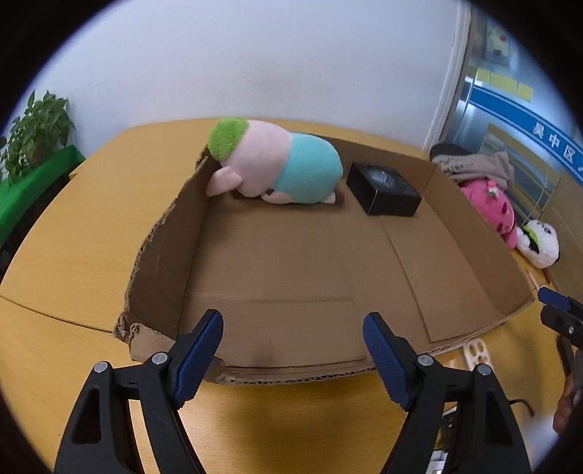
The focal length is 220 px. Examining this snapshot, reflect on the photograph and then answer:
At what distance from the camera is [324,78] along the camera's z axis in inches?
23.34

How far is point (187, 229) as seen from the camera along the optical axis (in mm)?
202

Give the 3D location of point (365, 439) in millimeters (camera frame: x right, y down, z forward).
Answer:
(59, 151, 127)

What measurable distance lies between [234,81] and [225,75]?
1.56 inches

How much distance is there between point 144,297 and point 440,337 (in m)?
0.286

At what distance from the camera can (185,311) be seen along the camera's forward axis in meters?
0.185

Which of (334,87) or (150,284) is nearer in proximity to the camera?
(150,284)

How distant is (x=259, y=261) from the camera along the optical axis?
23.6cm

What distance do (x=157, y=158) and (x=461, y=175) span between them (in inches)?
30.52

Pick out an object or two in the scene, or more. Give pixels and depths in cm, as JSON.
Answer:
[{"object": "cardboard tray", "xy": [157, 277], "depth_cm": 14.8}, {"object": "black box", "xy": [383, 190], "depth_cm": 30.0}, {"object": "pastel plush", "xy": [277, 166], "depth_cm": 24.9}]

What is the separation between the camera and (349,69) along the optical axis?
1.851 ft

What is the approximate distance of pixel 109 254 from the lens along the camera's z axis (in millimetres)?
220

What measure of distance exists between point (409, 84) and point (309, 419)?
997mm

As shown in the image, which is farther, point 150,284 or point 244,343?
point 244,343

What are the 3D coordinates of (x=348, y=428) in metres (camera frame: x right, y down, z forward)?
(0.045, 0.140, 0.134)

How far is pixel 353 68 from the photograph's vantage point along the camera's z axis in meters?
0.560

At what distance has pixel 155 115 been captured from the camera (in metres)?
0.595

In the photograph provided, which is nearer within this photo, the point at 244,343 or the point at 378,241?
the point at 244,343
